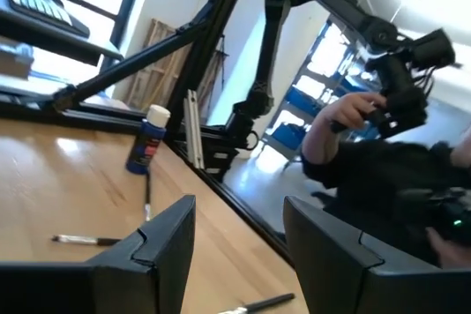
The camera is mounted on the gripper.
Looking at this photo, what's the depth of the small bottle? -> Approx. 0.388 m
Please work out how wide the small bottle is. -> Approx. 0.032 m
Tell me how long the small bottle is, end to end. -> Approx. 0.101 m
